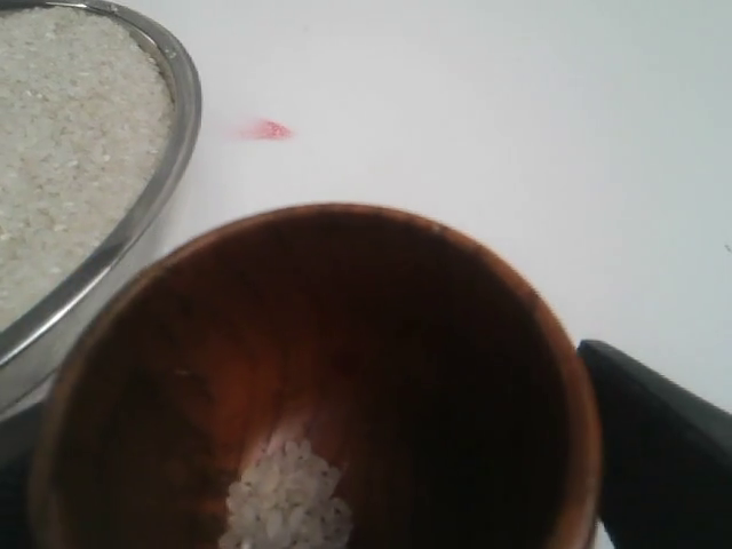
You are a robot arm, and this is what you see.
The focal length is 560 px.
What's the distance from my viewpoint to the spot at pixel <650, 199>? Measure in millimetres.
204 millimetres
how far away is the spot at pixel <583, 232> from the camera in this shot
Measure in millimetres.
195 millimetres
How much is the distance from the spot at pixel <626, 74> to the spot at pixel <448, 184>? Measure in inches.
4.4 inches
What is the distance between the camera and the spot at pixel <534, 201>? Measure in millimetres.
206 millimetres
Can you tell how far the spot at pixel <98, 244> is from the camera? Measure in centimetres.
16.0 centimetres
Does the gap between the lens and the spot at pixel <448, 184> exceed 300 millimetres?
nope
